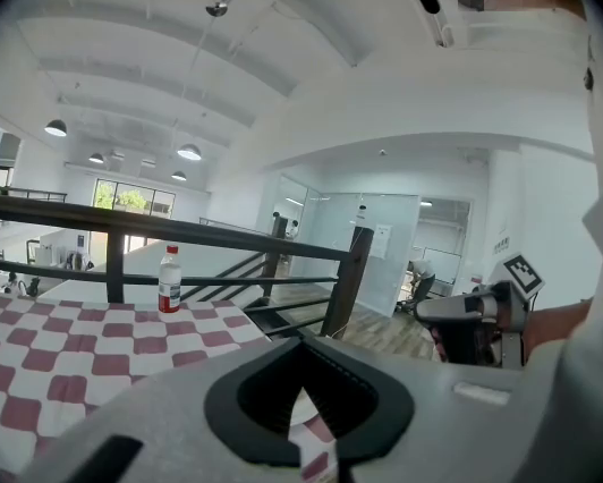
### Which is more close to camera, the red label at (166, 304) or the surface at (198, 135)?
the red label at (166, 304)

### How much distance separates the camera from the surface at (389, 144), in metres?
about 1.613 m

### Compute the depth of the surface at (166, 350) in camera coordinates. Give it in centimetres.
about 29.6 cm

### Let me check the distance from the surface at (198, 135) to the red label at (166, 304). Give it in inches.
about 206.6 in

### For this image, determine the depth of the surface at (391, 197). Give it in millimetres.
about 3413 mm

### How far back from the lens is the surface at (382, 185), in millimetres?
about 3517 mm

